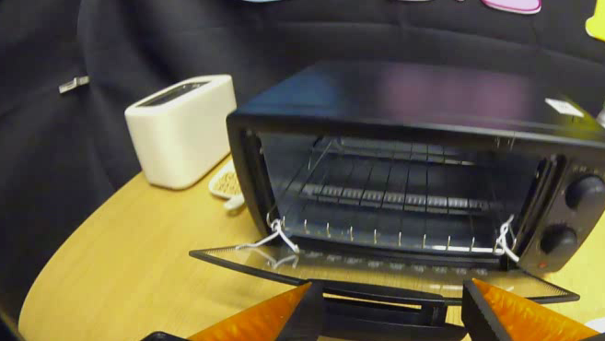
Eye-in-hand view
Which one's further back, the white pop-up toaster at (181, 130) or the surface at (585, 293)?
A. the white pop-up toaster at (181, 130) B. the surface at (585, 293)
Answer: A.
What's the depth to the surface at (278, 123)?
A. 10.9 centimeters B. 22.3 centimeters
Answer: B.
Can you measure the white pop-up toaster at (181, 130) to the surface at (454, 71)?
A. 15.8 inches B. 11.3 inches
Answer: A.
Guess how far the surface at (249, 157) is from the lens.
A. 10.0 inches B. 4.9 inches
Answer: A.
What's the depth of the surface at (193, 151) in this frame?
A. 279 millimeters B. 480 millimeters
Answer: B.
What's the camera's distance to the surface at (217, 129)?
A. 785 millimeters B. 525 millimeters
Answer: B.
